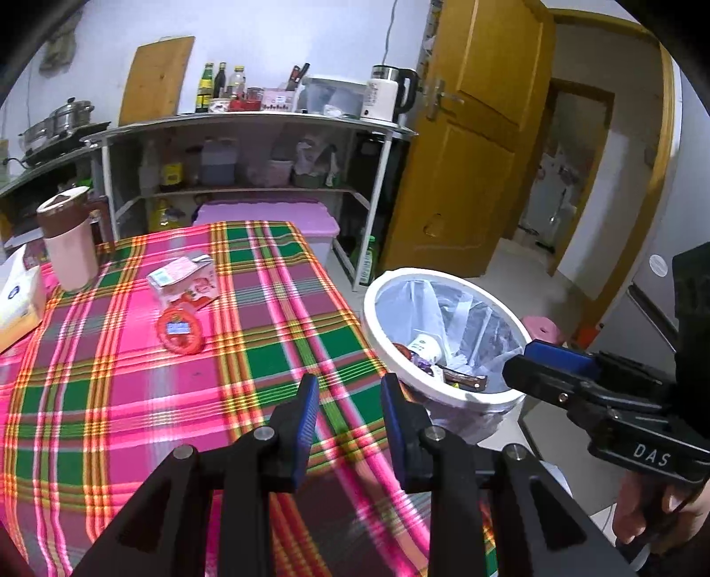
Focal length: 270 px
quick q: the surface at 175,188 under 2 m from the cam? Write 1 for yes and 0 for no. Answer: 1
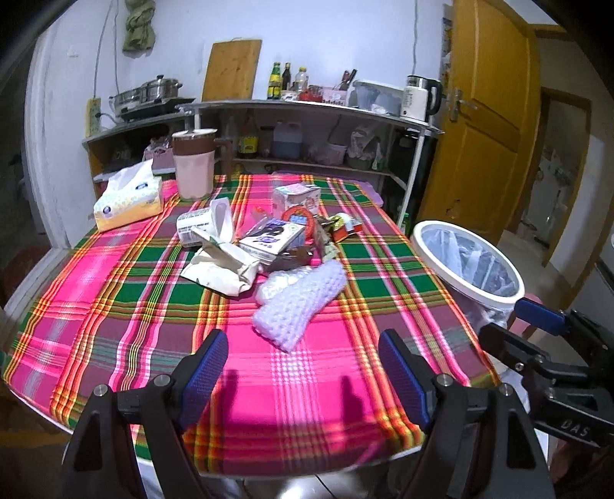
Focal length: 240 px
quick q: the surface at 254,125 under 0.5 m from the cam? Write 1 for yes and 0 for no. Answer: 0
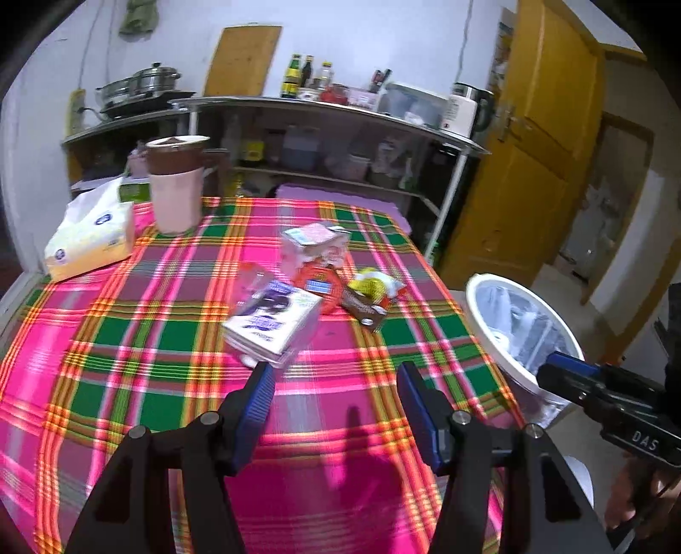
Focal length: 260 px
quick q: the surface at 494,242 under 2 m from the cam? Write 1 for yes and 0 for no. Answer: 1
